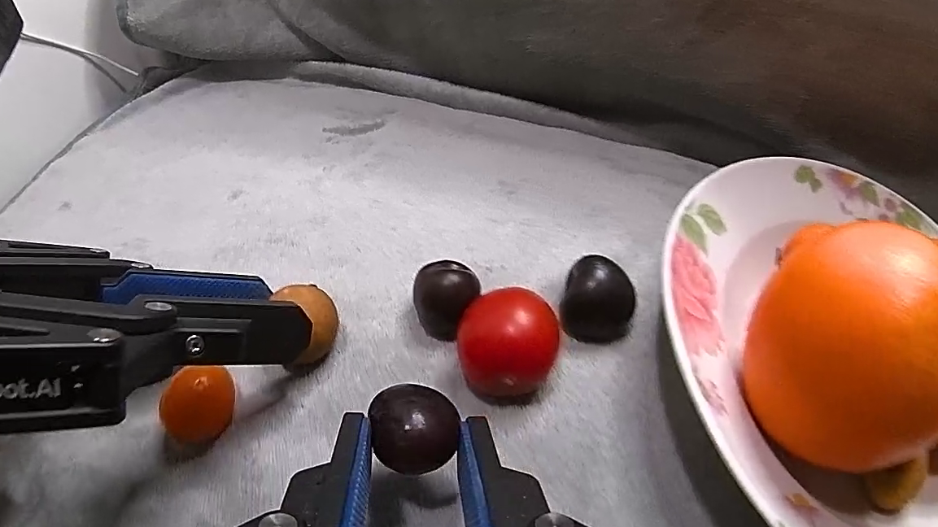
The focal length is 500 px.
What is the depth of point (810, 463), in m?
0.095
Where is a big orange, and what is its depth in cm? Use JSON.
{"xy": [822, 320], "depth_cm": 8.4}
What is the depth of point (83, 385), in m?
0.081
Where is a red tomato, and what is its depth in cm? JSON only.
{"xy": [507, 342], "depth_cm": 13.6}
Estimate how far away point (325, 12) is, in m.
0.280
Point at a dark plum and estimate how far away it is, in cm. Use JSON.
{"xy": [412, 420], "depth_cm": 11.4}
